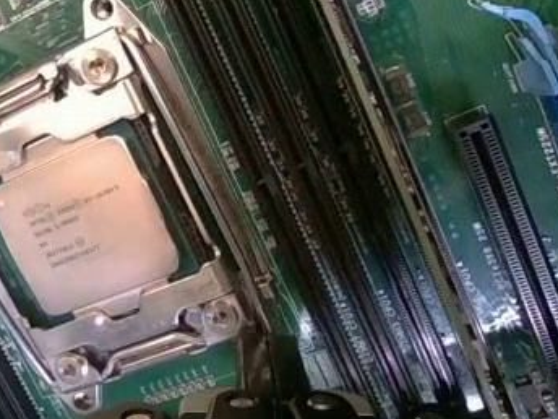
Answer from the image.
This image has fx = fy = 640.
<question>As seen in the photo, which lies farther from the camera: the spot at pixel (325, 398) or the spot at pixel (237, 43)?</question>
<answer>The spot at pixel (237, 43).</answer>
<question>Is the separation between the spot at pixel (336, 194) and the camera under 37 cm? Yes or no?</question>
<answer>Yes</answer>
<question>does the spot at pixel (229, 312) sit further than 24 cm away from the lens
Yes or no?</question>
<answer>No</answer>
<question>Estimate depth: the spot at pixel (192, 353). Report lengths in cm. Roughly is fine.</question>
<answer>About 17 cm.</answer>
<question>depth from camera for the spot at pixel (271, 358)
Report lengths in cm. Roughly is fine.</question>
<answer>Close to 13 cm.</answer>
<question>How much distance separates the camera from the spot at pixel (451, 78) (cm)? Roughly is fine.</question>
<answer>It's about 15 cm away.</answer>
